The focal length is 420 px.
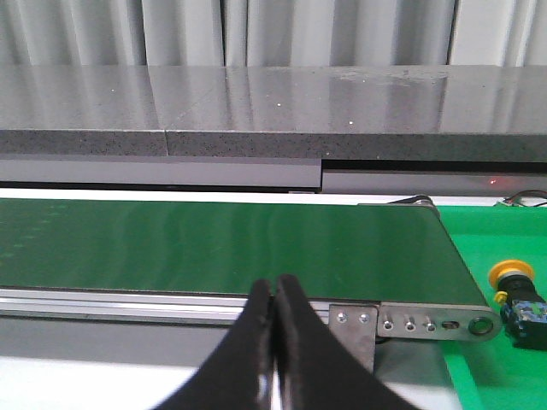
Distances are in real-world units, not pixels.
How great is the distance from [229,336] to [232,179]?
1.752ft

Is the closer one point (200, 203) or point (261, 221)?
point (261, 221)

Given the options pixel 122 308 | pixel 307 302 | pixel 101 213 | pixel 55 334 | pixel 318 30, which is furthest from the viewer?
pixel 318 30

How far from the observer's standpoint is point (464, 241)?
0.481 metres

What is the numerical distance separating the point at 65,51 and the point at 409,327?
3.849 ft

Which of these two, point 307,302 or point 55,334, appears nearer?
point 307,302

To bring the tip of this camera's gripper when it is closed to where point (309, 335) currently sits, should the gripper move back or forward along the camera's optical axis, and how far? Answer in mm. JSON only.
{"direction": "back", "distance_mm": 34}

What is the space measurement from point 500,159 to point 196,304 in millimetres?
450

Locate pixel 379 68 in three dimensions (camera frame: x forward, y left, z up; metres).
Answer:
(1.018, -0.247, 0.309)

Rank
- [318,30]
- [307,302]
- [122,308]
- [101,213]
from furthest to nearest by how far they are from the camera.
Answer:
[318,30]
[101,213]
[122,308]
[307,302]

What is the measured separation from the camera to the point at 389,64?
1055mm

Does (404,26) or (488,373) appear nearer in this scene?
(488,373)

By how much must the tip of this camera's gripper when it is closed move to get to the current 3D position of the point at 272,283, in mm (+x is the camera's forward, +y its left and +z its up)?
(196, 4, -33)

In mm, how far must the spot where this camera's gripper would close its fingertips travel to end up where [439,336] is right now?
212

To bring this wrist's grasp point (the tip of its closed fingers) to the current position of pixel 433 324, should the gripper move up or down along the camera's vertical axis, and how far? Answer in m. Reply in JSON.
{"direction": "down", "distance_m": 0.055}

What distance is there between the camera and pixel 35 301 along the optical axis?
0.319m

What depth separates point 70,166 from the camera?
625 mm

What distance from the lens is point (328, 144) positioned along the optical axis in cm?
56.9

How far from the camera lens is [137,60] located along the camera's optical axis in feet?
3.613

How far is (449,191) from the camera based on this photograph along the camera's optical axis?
59.2 cm

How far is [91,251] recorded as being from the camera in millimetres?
359

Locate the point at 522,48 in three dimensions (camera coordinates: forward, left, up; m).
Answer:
(0.981, -0.571, 0.344)

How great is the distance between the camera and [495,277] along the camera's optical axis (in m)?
0.394

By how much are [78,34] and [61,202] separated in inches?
31.46

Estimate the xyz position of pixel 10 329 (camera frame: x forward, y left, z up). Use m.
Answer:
(0.368, 0.233, -0.116)

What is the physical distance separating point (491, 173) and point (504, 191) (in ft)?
0.111

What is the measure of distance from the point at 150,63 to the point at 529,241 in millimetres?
955
